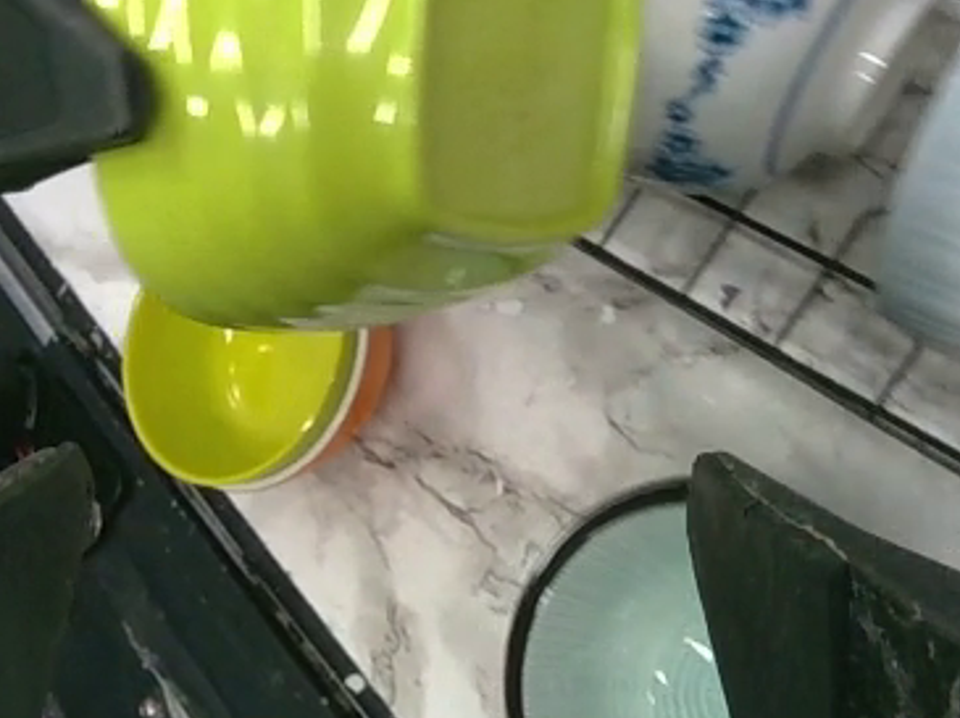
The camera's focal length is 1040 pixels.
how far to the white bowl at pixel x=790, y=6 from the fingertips I'd put it at 17.6 centimeters.
